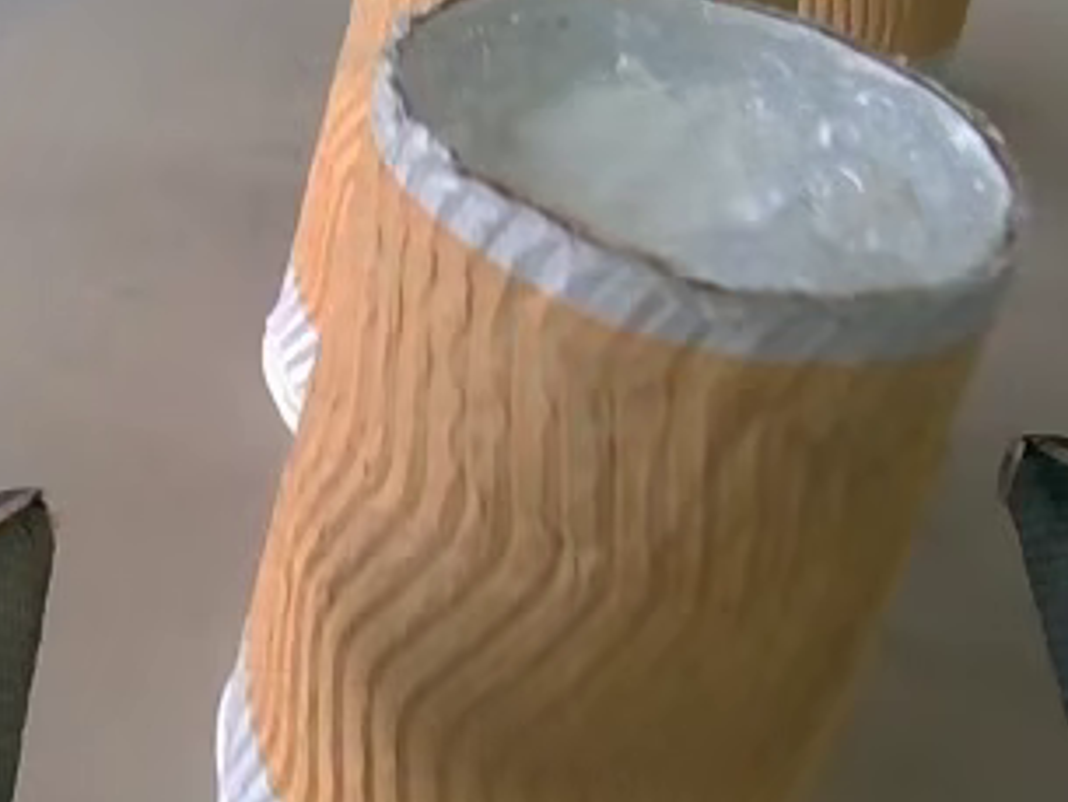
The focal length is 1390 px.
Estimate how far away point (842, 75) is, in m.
0.120
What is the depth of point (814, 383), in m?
0.091
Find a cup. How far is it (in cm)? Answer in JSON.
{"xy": [667, 285], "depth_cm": 8.9}
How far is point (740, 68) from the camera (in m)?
0.118
